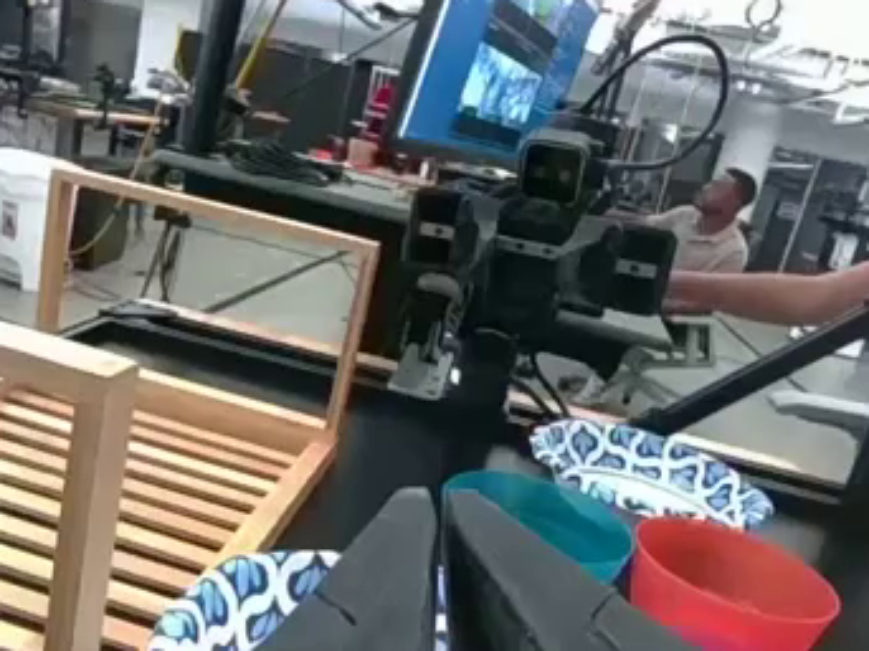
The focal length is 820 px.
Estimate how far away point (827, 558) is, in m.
0.652
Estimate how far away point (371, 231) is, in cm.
113.5
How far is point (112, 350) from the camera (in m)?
0.751
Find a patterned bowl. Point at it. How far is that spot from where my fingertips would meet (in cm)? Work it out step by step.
Where the fingertips would meet: pixel (440, 523), depth ≈ 11.0 cm
Patterned bowl: pixel (637, 469), depth ≈ 70.4 cm
Ahead = object depth − fingertip depth = 70.4 − 11.0 = 59.4 cm
Right of the fingertips ≈ 22.4 cm
Down from the fingertips ≈ 5.8 cm
Total distance = √(ahead² + right² + down²) = √(59.4² + 22.4² + 5.8²) = 63.7 cm
